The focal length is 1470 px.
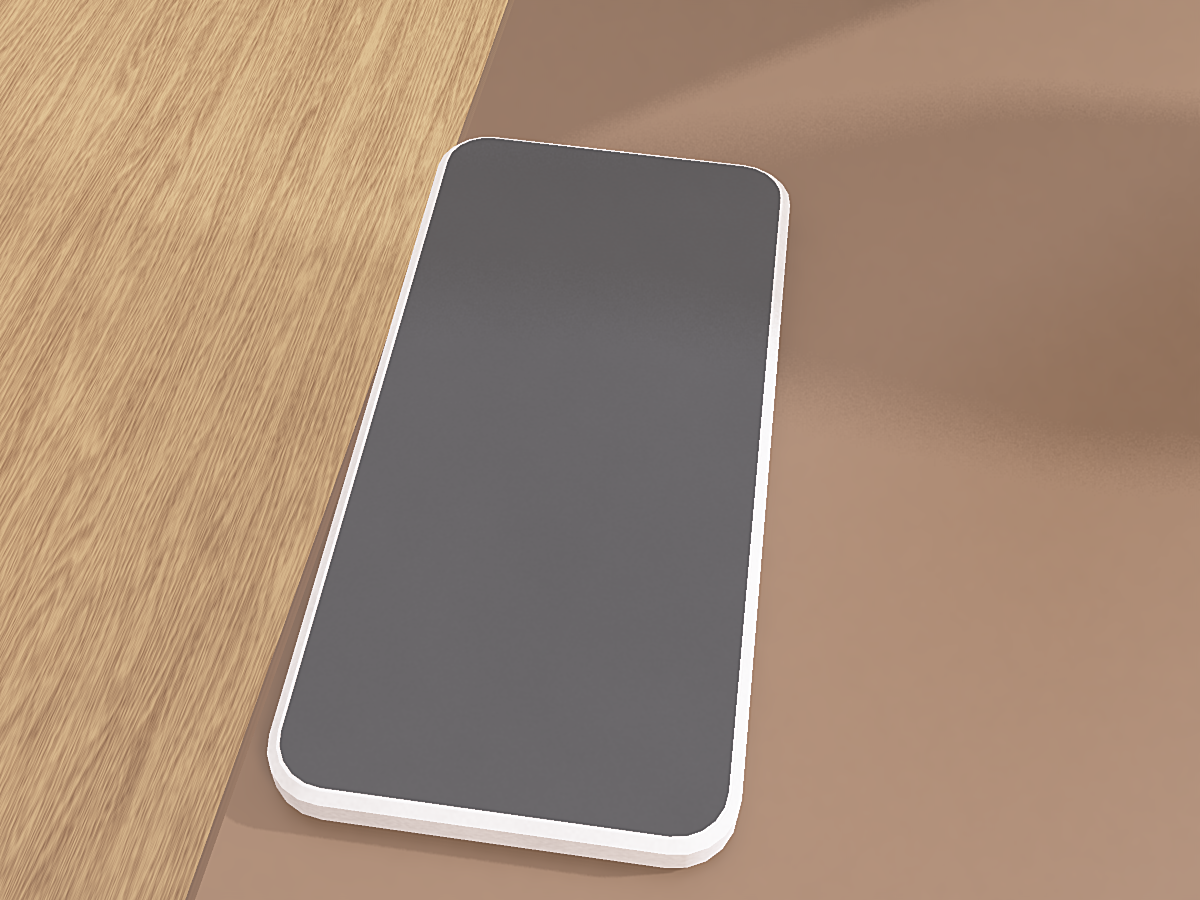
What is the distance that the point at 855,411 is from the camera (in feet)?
0.871

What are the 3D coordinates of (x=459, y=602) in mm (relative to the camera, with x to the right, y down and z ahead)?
(-22, 24, 229)

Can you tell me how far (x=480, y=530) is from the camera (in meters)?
0.238

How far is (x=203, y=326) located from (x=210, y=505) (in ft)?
0.737

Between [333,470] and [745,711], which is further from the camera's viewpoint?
[333,470]

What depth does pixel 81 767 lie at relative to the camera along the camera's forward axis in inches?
47.28

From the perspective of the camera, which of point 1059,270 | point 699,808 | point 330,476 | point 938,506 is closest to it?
point 699,808

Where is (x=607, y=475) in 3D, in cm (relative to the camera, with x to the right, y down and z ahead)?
(0.1, 0.4, 24.5)

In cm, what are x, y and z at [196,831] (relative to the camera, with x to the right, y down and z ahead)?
(-32.1, 30.3, 117.1)

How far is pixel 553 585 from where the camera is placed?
23.2cm

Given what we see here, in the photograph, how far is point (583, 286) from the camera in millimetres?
271

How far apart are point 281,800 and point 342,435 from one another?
1.215 m

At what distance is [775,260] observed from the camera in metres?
0.277

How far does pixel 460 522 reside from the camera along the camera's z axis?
0.238 meters

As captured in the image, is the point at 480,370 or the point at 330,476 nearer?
the point at 480,370

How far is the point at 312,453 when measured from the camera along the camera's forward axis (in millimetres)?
1400

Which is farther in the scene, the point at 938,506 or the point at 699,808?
the point at 938,506

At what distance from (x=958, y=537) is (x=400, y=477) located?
9.4 cm

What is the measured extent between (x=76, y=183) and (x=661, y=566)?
5.016 ft

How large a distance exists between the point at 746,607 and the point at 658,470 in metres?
0.029

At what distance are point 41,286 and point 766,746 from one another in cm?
144.4

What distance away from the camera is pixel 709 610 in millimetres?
230

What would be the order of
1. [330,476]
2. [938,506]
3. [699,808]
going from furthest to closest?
[330,476], [938,506], [699,808]
